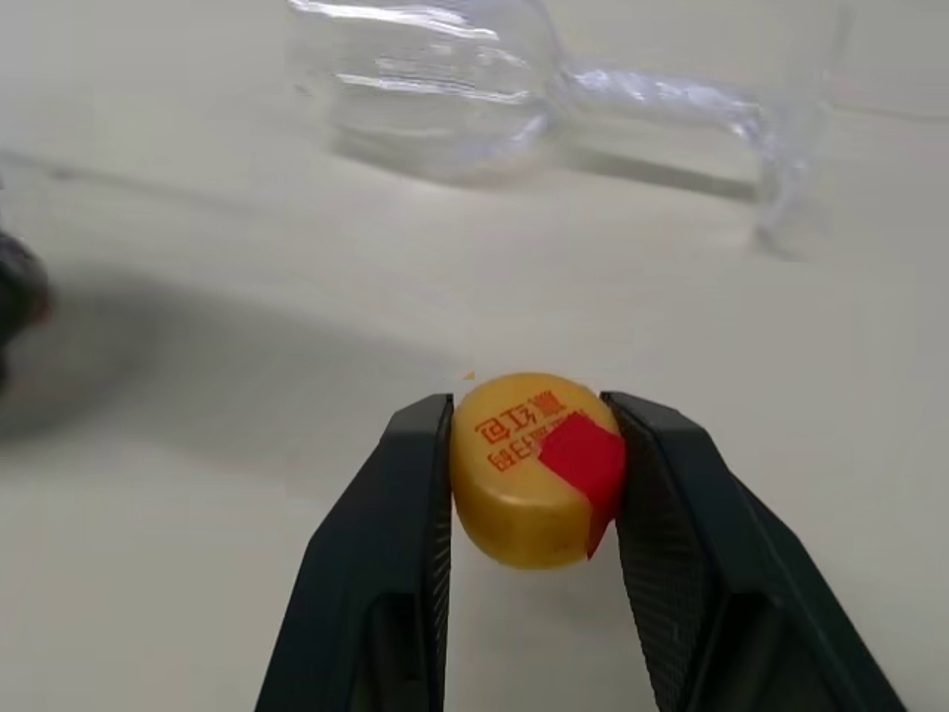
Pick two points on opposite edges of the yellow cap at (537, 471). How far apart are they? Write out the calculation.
True size ≈ 2.9 cm
Edges: (537, 373), (537, 568)
Size in pixels = 568 - 373 = 195 px
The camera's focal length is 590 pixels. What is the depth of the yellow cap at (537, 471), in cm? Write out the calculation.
Distance = focal length × true size / size in pixels = 590 × 2.9 / 195 = 8.8 cm
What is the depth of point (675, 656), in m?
0.068
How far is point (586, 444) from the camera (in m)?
0.083
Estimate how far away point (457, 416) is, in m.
0.089
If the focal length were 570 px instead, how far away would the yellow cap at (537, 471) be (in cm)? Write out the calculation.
Distance = focal length × true size / size in pixels = 570 × 2.9 / 195 = 8.5 cm
